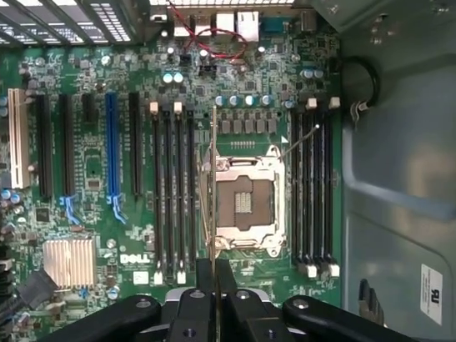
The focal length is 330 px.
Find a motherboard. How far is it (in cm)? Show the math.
Pixel: (97, 137)
Opposite edges: (1, 196), (340, 169)
Span in pixels = √((340 - 1)² + (196 - 169)²) = 340 px
True span ≈ 30.7 cm
Distance from the camera = focal length × true span / span in pixels = 330 × 30.7 / 340 = 29.8 cm
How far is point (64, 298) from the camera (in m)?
0.301
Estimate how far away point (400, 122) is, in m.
0.224
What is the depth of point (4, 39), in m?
0.273
